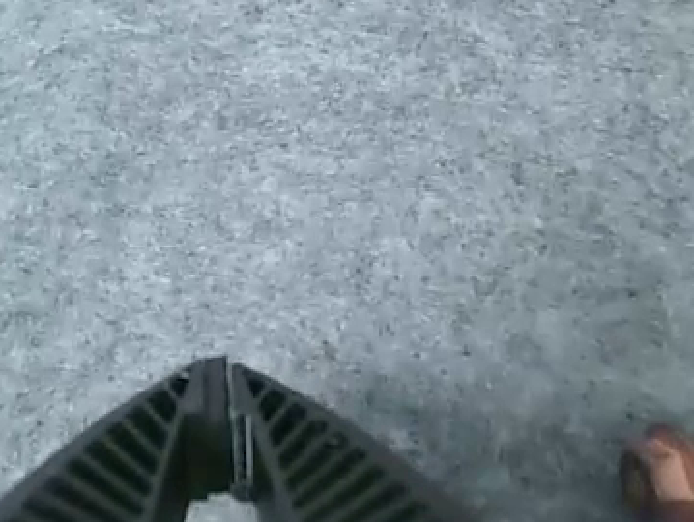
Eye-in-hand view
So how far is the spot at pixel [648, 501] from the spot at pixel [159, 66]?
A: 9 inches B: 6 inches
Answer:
B
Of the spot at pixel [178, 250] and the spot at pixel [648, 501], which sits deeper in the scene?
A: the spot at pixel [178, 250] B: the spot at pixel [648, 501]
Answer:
A
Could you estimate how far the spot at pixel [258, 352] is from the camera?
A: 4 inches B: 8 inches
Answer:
B
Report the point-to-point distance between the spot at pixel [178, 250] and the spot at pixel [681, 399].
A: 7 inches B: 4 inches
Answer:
B
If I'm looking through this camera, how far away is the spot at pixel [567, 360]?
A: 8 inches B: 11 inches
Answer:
A
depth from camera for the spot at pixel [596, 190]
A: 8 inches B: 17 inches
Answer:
A
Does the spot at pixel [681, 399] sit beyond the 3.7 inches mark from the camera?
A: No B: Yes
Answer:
B
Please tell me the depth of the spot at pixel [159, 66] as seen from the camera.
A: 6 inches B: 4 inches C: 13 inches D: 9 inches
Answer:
D
